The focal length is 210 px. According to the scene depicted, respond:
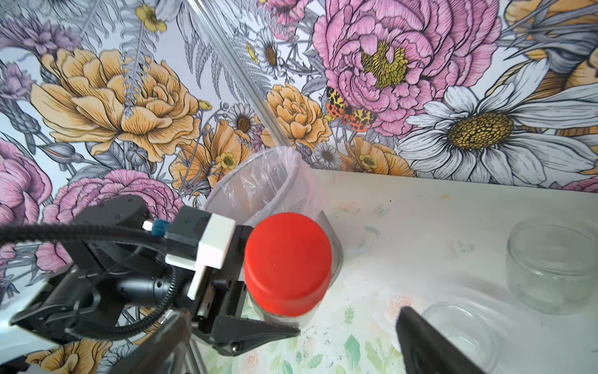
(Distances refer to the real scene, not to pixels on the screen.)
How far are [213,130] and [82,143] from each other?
13.01 inches

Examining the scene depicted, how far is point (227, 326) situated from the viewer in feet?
0.599

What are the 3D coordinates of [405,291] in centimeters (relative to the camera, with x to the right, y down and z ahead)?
(21.4, 19.7, 42.3)

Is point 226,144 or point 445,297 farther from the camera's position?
point 226,144

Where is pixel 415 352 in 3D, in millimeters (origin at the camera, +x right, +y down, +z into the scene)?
(46, 60, 81)

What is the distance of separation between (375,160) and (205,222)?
0.605m

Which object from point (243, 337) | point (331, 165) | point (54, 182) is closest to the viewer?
point (243, 337)

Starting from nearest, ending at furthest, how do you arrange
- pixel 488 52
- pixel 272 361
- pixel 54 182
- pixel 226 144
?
pixel 488 52 < pixel 272 361 < pixel 54 182 < pixel 226 144

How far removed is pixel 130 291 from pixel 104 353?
2.113 ft

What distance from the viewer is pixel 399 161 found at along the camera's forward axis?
62.4cm

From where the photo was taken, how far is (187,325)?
86 millimetres

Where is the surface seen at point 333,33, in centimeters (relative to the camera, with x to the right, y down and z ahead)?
(7.6, -31.6, 48.3)

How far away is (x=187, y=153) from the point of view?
0.677m

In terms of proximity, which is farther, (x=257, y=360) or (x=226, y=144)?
(x=226, y=144)

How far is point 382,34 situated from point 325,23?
13.2cm

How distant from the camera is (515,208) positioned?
429mm

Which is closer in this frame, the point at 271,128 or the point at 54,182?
the point at 54,182

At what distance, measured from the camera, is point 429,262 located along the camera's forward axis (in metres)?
0.439

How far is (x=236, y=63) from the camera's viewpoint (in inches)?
28.65

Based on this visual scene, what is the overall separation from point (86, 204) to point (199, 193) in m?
0.281

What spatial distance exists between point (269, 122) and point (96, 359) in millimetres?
888

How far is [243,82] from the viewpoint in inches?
29.98

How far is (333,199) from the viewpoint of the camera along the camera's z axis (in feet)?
2.355
